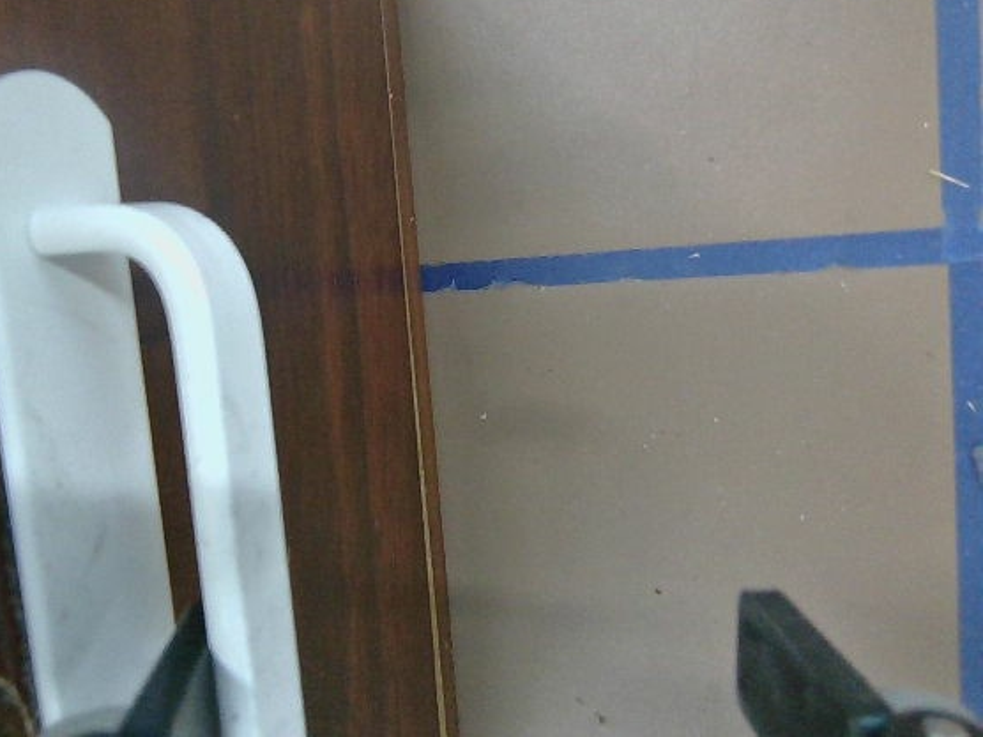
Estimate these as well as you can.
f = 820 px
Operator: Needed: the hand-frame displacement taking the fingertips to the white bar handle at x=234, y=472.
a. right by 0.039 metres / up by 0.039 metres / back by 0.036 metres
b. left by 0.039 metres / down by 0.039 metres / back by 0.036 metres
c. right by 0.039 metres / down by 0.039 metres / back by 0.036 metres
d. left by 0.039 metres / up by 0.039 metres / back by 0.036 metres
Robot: d.
